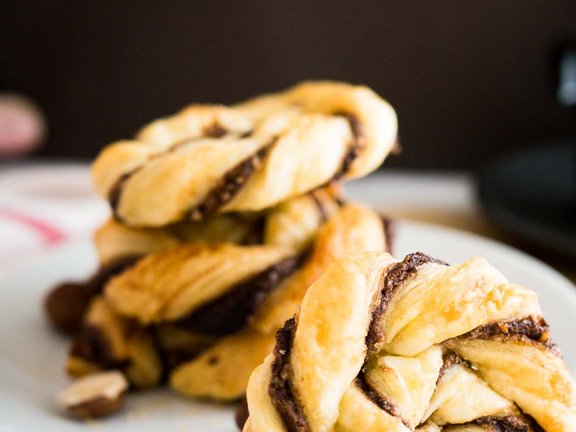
Operator: What depth does the camera see the cup handle at (568, 71) at? In mm, please. Answer in JSON.
Robot: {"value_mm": 522}
